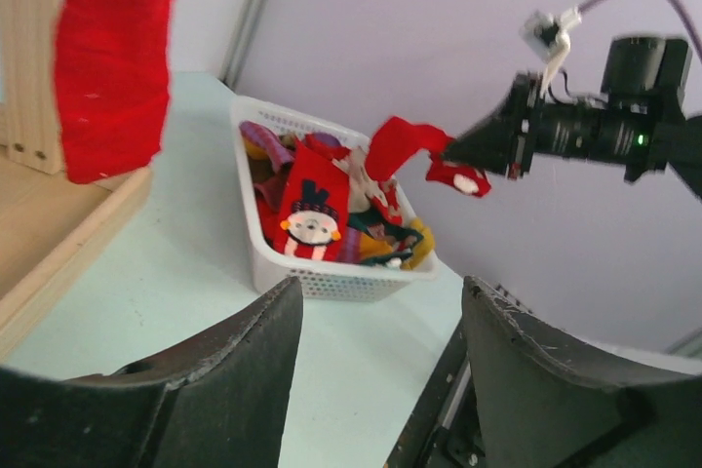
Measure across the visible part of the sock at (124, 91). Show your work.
Actual size: about 7.2 cm
Opposite edges: (56, 91), (168, 91)
Size in the image = 168 - 56 = 112 px
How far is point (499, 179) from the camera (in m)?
0.764
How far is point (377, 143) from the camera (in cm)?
50.5
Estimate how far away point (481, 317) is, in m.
0.118
